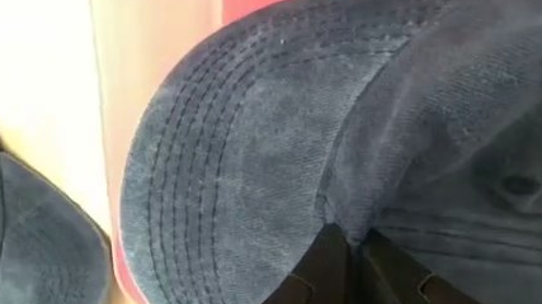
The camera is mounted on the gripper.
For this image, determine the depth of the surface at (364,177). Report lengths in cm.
10.2

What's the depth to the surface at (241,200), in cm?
13.3

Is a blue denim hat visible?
Yes

